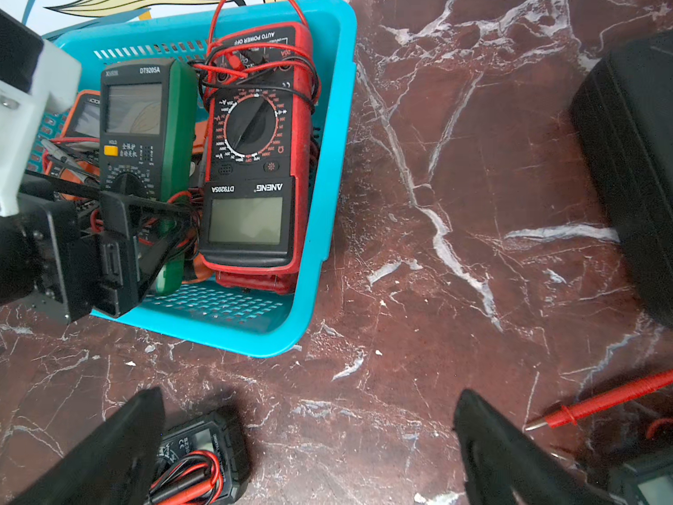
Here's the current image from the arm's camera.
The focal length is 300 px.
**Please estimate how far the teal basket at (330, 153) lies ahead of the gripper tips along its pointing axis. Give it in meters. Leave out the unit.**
0.148

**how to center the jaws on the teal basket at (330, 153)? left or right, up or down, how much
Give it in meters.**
right: 0.017; up: 0.040

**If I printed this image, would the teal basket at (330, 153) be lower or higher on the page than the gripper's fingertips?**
higher

